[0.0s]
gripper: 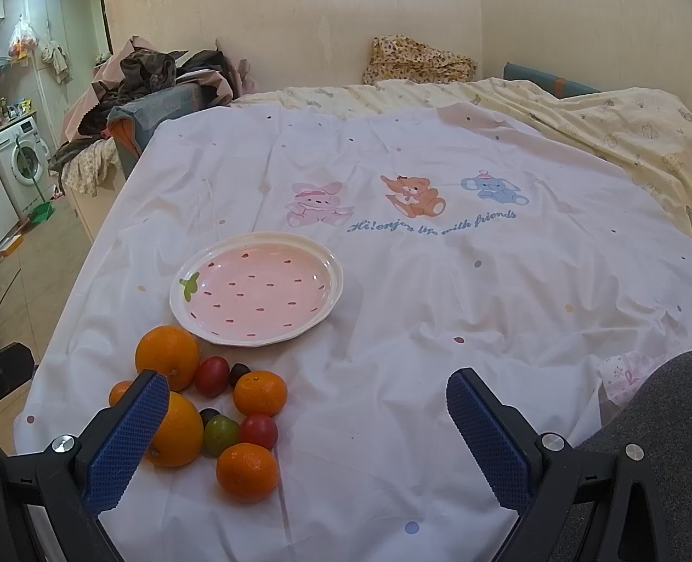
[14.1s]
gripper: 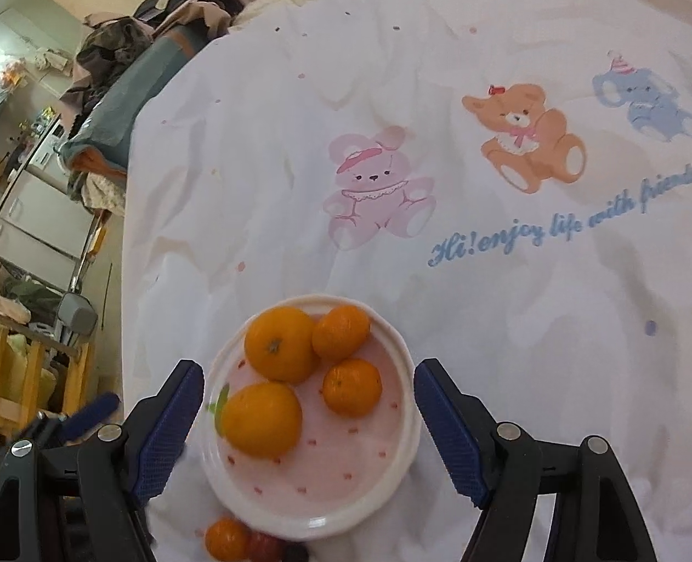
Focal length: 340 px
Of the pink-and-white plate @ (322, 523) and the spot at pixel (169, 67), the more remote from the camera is the spot at pixel (169, 67).
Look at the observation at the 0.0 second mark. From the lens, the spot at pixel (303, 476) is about 208 mm away.
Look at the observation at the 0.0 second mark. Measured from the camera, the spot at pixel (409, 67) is 1506 mm away.
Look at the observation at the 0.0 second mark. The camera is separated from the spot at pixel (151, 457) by 191 mm.
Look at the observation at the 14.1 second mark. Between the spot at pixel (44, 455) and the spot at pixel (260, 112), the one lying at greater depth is the spot at pixel (260, 112).
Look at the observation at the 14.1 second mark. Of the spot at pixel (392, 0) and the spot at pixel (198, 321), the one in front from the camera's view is the spot at pixel (198, 321).
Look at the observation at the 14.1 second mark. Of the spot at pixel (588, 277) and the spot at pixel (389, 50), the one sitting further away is the spot at pixel (389, 50).
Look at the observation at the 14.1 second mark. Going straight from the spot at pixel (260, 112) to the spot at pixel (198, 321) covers 315 mm.
